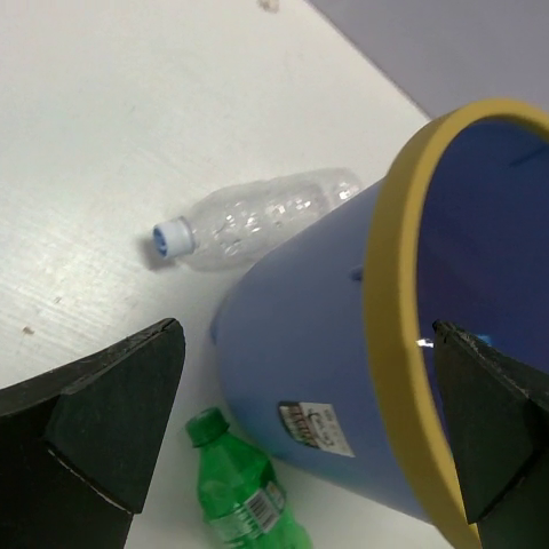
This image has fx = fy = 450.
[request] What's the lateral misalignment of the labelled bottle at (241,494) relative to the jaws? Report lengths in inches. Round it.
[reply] left: 2
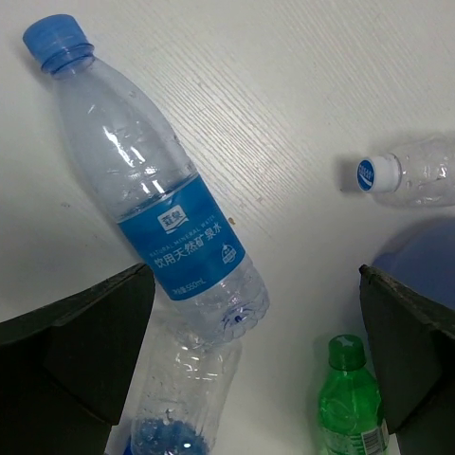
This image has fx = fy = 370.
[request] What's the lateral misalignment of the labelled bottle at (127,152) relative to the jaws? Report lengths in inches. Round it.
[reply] left: 3
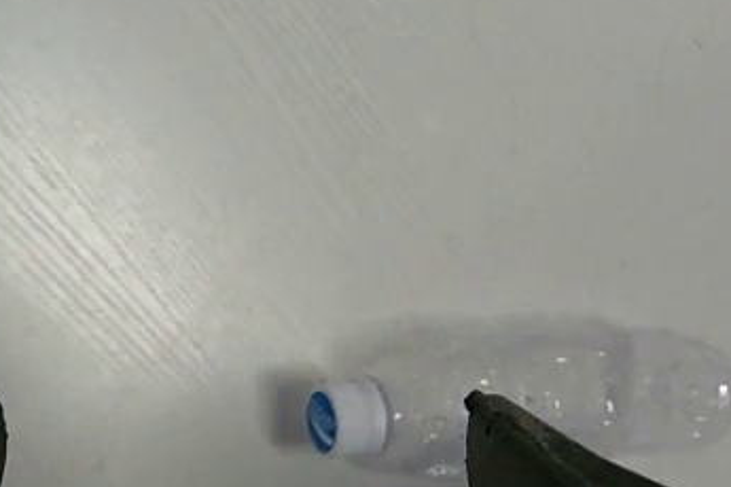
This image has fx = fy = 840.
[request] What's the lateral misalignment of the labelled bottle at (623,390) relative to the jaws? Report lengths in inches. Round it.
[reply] right: 7
